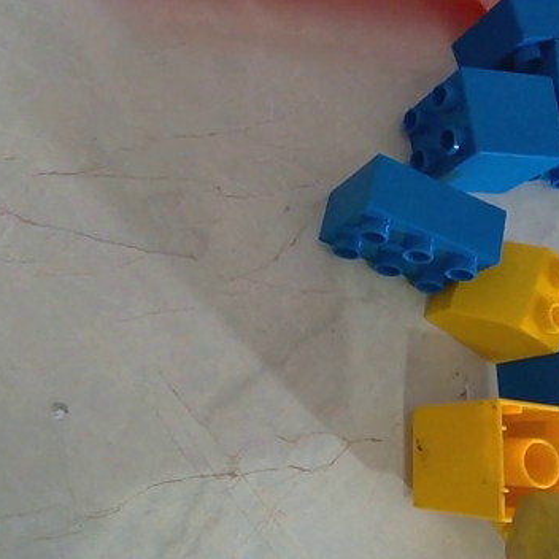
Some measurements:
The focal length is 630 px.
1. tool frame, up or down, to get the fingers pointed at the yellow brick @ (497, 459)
down
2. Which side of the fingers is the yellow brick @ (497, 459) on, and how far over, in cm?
8.0 right
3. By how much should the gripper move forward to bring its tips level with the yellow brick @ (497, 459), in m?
0.059
